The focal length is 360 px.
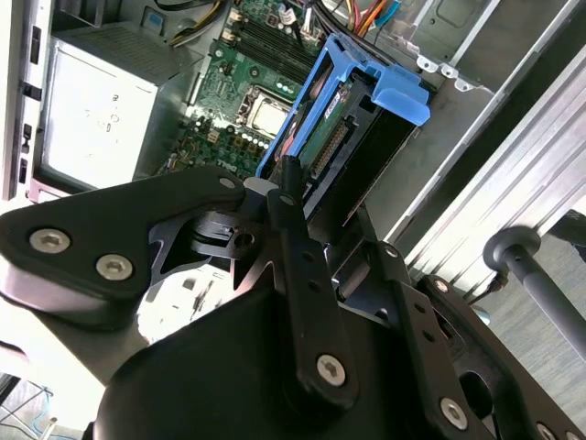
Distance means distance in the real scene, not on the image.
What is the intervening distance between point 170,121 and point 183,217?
32.6 centimetres

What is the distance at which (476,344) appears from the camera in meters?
0.100

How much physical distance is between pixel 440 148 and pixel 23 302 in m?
0.359

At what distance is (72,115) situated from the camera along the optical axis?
295mm

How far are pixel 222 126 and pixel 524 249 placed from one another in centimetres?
45.3

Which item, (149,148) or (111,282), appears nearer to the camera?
(111,282)

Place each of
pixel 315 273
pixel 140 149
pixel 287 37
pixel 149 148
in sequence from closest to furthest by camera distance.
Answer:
pixel 315 273 → pixel 140 149 → pixel 149 148 → pixel 287 37

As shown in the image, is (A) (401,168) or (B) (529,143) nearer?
(A) (401,168)

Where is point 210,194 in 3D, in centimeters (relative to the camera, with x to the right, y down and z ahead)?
(-2.3, -0.6, 10.1)

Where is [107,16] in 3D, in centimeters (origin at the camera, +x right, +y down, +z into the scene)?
(-18.8, -20.4, 36.5)

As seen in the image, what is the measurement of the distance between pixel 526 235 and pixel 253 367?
1.872 feet

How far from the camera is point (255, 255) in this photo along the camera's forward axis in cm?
11.2

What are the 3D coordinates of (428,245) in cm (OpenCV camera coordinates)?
(20.6, 4.1, 54.4)

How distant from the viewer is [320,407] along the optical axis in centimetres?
6.1

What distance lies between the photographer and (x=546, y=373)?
2027 mm

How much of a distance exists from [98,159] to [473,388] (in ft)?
1.067

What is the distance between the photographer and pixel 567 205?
1.641 feet

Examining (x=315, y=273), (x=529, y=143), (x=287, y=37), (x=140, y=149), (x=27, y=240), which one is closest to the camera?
(x=27, y=240)

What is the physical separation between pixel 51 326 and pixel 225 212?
53 millimetres

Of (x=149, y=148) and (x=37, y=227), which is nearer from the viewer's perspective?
(x=37, y=227)

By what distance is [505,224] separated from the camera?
0.519 metres

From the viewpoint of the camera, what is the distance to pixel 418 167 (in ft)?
1.250

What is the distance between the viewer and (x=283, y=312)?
0.251 feet
